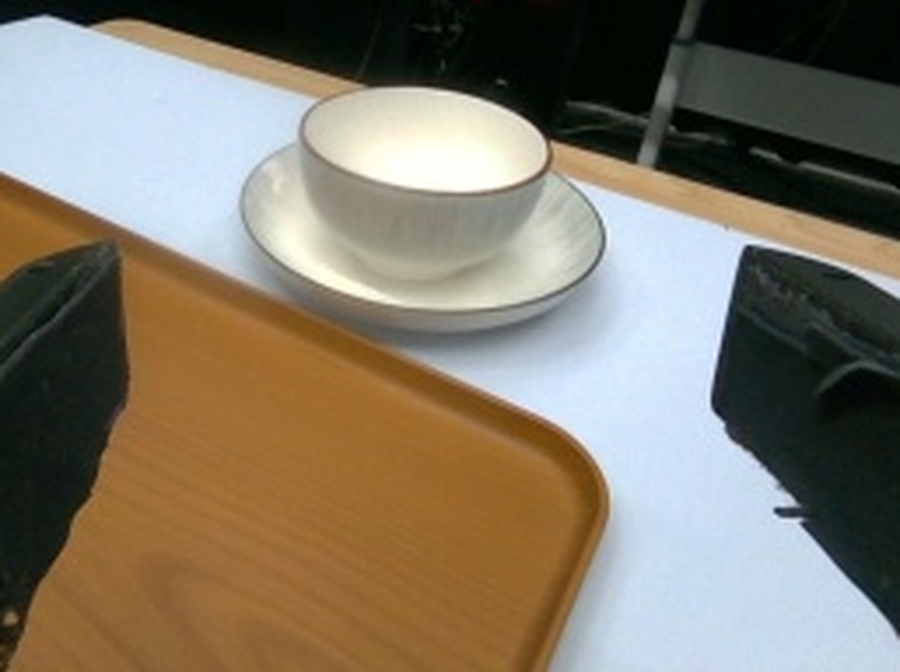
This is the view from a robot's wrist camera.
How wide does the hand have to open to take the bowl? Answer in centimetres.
The physical width of the bowl comes out to 10.0 centimetres.

